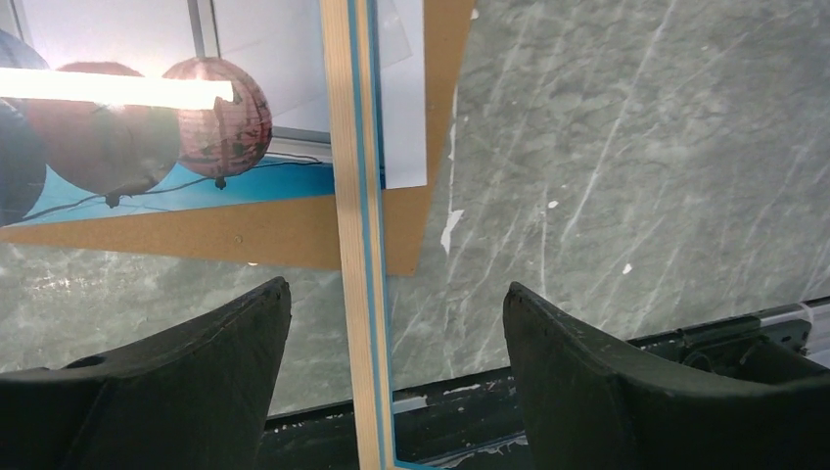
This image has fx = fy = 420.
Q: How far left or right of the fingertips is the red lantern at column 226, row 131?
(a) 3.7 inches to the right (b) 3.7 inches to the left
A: b
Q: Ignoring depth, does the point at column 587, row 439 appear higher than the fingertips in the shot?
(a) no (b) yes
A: a
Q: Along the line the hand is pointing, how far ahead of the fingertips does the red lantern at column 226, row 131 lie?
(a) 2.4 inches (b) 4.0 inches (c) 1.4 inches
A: b
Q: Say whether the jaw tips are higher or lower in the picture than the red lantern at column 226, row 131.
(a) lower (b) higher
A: a
